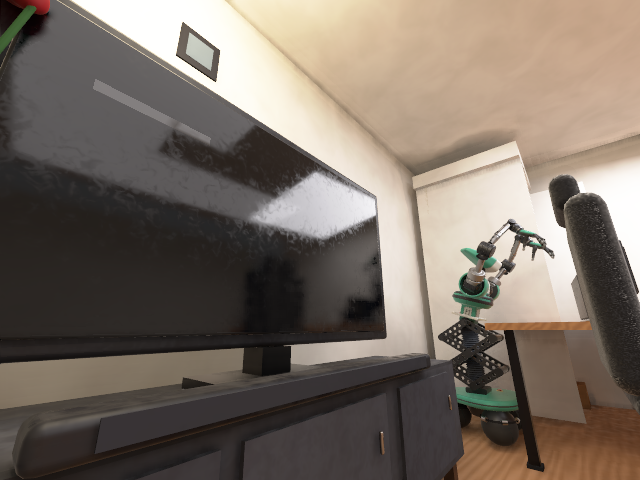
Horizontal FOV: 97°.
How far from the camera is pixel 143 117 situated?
29.95 inches

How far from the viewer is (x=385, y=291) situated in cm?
260.5

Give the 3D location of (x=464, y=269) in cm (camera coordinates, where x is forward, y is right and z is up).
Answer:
(292.3, 148.9, -30.4)

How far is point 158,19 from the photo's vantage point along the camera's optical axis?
55.72 inches

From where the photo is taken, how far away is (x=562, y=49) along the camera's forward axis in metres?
2.126

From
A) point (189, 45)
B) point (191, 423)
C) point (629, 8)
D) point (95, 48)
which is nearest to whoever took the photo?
point (191, 423)

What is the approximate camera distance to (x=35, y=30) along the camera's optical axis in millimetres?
622

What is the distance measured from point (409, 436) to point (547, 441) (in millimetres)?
1586

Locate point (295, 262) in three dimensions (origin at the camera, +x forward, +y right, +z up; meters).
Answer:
(1.085, -0.094, -0.086)

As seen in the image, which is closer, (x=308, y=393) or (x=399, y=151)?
(x=308, y=393)

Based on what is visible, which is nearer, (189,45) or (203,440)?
(203,440)

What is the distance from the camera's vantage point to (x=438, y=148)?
3291 millimetres

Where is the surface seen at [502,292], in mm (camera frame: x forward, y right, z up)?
(2662, 1712, -493)

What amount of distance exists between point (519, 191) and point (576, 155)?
4.597ft

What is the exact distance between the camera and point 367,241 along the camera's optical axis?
1.531 m

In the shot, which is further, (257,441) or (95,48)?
(95,48)

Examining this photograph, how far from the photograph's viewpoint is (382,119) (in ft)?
9.276

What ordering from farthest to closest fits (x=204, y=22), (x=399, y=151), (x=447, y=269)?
1. (x=399, y=151)
2. (x=447, y=269)
3. (x=204, y=22)

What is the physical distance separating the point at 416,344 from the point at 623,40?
290.7 cm

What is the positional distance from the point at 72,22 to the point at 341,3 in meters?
1.676

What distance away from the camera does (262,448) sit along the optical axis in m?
0.567

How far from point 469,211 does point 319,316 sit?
100.19 inches

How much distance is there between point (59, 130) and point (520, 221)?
10.583ft
